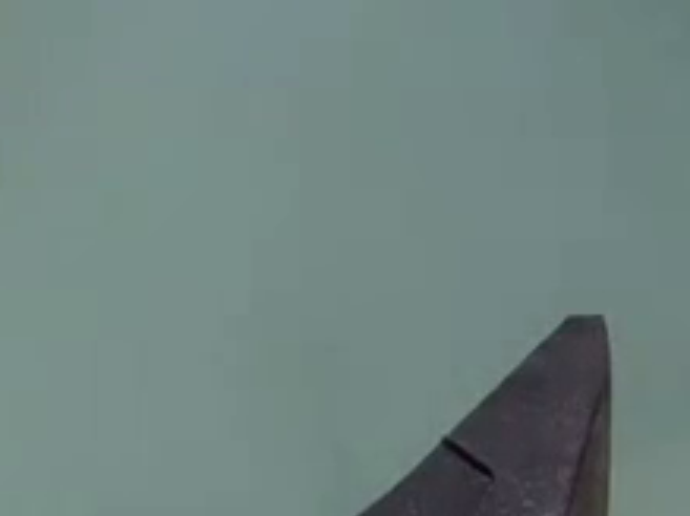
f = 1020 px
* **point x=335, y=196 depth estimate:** 300 millimetres
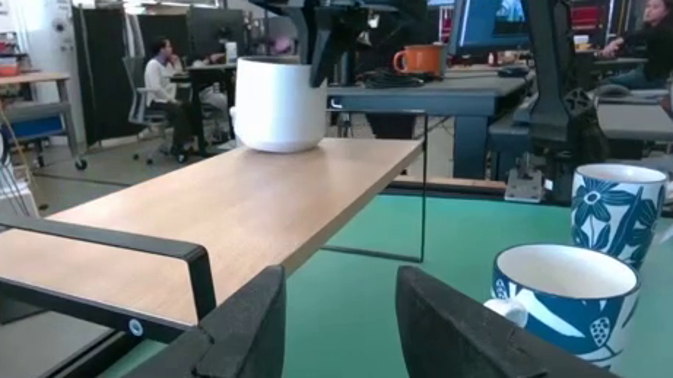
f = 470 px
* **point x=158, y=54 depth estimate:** 3929 millimetres
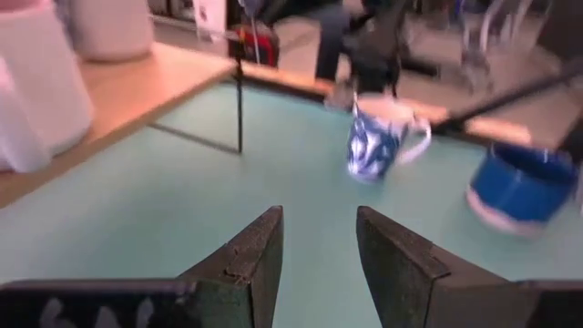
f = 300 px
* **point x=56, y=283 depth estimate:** 35 millimetres
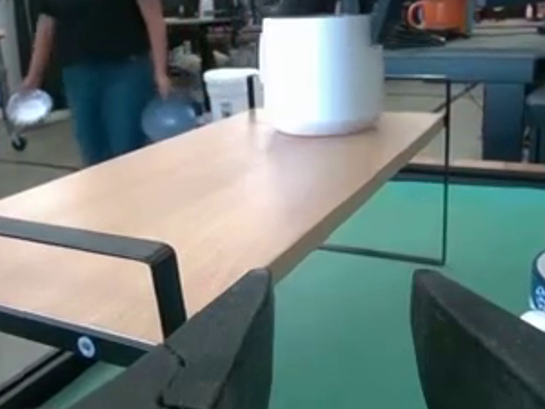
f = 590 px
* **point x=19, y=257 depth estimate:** 260 millimetres
